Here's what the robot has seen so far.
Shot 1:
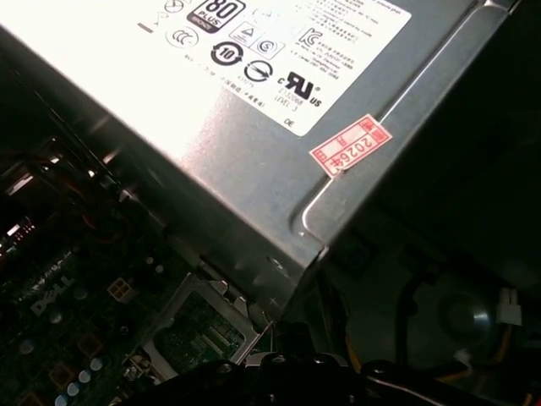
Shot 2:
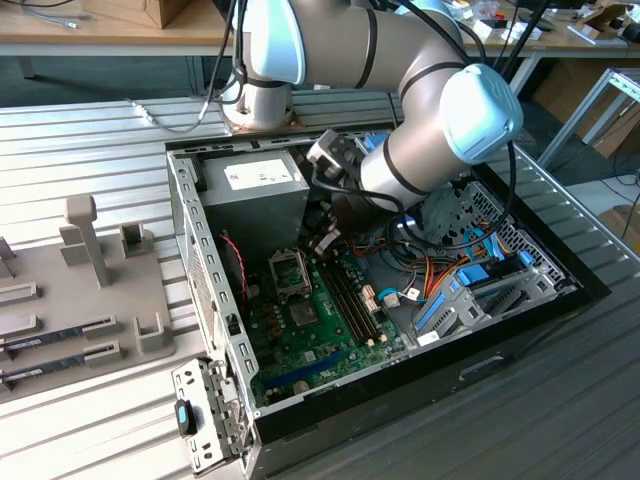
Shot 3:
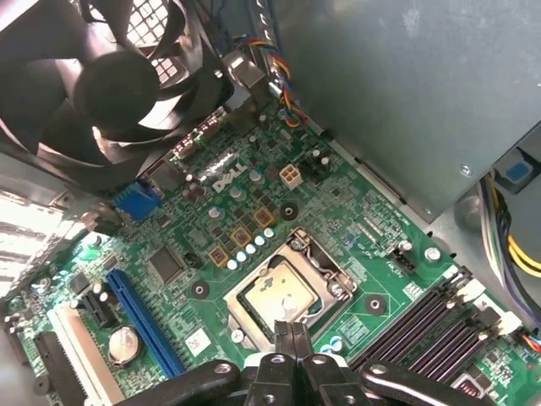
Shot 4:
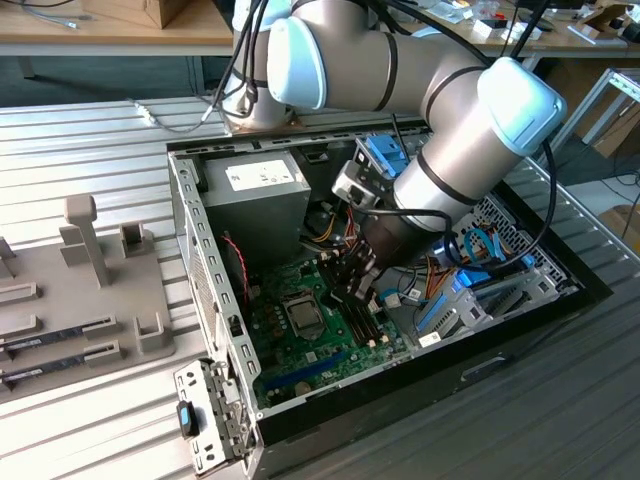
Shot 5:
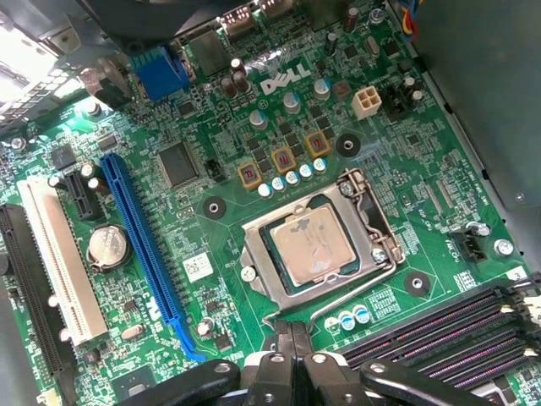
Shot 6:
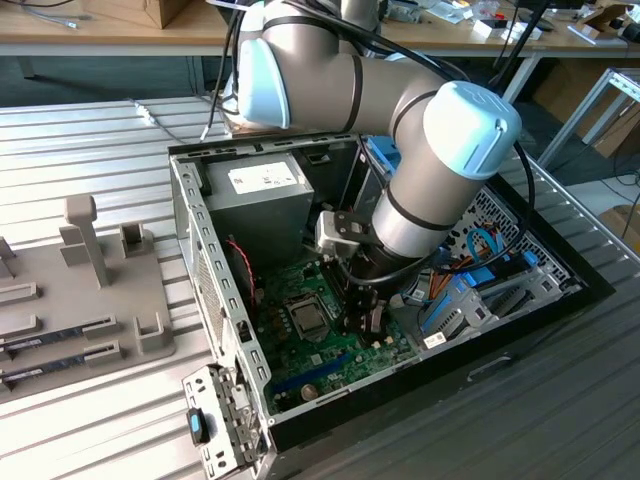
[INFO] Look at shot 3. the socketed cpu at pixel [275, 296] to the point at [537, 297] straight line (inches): 6
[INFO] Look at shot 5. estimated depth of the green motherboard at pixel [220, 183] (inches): 7
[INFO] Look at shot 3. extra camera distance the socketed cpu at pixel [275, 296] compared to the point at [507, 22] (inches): 5
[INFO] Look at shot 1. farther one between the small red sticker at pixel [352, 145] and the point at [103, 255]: point at [103, 255]
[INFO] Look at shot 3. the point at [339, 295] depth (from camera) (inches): 8
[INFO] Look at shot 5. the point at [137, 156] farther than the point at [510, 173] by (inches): 1
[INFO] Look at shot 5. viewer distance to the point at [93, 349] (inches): 7
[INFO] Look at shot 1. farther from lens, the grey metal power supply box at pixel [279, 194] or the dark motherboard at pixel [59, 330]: dark motherboard
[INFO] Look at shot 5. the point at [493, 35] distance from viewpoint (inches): 5
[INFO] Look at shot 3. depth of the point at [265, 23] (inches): 7
